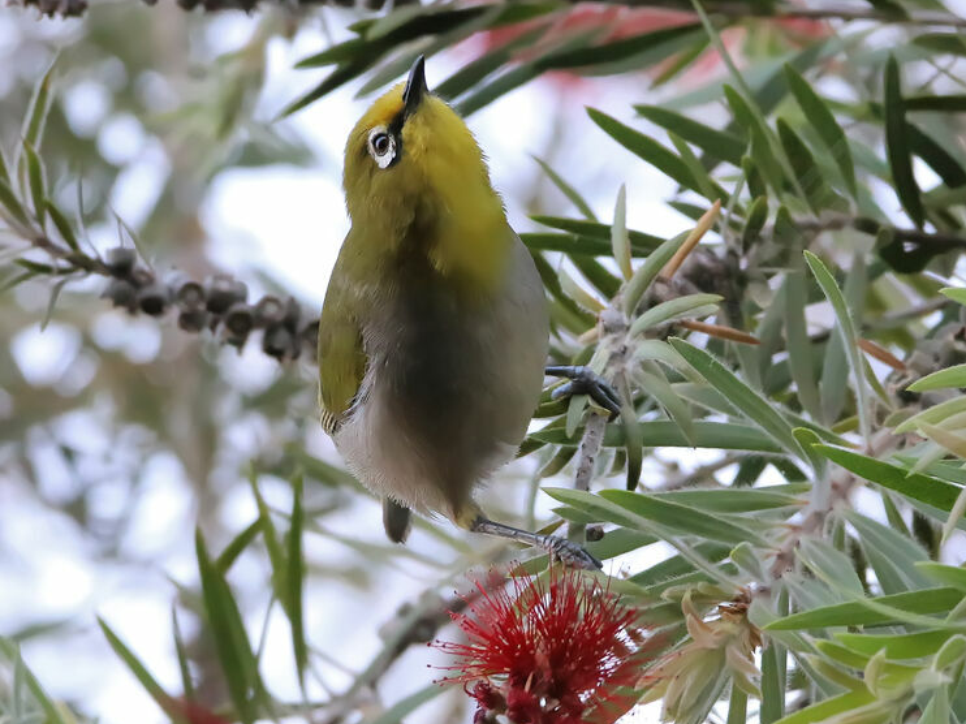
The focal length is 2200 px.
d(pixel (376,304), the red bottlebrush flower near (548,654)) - 182 millimetres
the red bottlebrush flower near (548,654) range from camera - 368 millimetres
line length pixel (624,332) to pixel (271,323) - 132 millimetres
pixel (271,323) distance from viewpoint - 520 millimetres
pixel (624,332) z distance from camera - 419 millimetres
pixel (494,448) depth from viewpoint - 512 millimetres
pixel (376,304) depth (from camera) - 531 millimetres
